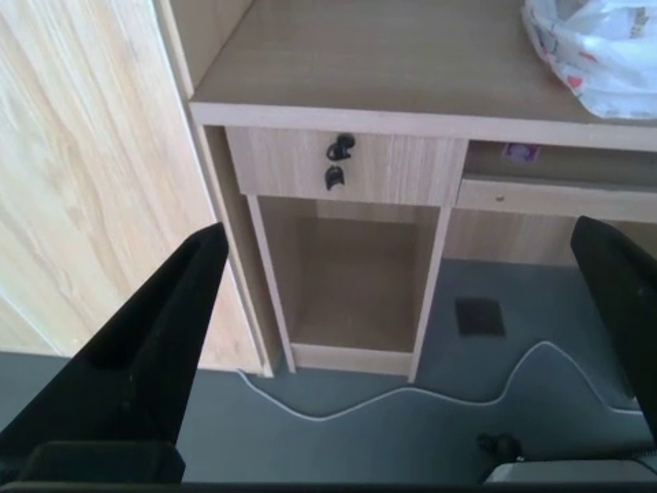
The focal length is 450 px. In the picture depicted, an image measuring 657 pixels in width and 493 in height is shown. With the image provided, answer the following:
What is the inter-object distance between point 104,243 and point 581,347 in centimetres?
98.6

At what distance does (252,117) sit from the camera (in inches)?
19.61

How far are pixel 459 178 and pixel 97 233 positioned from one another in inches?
19.87

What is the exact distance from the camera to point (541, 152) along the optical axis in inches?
22.42

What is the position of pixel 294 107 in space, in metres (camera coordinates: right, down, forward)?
(-0.035, -0.149, 0.487)

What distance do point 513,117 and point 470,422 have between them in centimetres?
66.6

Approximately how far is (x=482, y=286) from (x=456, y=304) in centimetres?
9.0

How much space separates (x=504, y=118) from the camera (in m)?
0.470

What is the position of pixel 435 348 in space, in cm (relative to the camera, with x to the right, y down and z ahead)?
(24.4, 23.2, 100.3)

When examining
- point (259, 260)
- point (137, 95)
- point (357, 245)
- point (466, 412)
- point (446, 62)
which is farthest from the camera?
point (357, 245)

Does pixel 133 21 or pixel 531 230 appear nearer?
pixel 133 21

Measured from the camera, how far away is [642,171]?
1.790 ft

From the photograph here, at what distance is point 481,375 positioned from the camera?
0.959 meters

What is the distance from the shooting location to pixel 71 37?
45.5 centimetres

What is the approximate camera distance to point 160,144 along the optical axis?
537mm

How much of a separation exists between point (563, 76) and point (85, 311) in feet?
2.664

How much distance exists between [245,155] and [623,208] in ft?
1.557

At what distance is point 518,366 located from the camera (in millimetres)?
969

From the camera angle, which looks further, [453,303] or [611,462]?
[453,303]

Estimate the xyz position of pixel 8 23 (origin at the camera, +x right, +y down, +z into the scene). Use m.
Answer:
(-0.307, -0.214, 0.453)

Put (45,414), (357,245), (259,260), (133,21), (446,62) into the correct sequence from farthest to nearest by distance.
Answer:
(357,245), (259,260), (446,62), (133,21), (45,414)

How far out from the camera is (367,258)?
1.040 meters

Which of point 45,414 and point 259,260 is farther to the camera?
point 259,260
